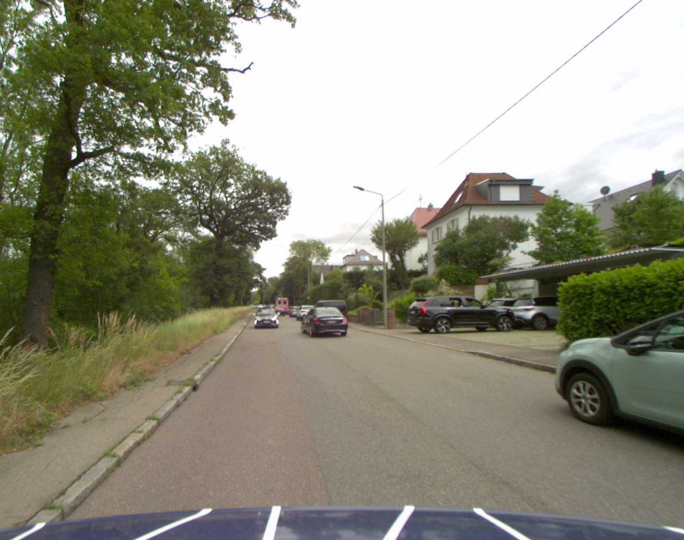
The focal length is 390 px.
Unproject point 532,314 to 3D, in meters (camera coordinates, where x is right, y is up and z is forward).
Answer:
(8.65, -2.16, 20.02)

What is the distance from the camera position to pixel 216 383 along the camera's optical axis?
8452 mm

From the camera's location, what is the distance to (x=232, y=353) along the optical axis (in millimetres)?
13919

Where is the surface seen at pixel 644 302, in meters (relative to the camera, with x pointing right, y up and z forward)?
(5.71, -0.69, 8.67)

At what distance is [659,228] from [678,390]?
3285cm

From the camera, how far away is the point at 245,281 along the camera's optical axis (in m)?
44.6

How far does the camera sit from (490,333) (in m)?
21.0

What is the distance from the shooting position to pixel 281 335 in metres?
21.4

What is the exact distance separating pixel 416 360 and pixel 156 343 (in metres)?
7.54

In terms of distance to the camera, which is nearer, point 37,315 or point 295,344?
point 37,315

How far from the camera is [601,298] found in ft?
31.4

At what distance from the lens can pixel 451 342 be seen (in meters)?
15.7

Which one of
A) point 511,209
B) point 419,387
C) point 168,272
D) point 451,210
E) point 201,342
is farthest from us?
point 451,210

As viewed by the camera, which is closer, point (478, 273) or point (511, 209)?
point (478, 273)

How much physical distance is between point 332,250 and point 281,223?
31781 millimetres

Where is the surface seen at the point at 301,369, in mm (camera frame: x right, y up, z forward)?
(-1146, -2686, 10386)

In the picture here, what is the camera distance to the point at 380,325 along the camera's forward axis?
90.7 feet

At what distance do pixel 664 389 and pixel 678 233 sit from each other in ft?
106

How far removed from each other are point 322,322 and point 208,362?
8.19 meters

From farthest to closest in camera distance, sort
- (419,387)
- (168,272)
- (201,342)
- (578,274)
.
(168,272) → (578,274) → (201,342) → (419,387)

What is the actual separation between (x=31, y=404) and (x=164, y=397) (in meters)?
2.38

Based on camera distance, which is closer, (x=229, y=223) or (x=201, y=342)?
(x=201, y=342)

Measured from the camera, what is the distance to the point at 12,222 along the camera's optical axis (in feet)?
35.6
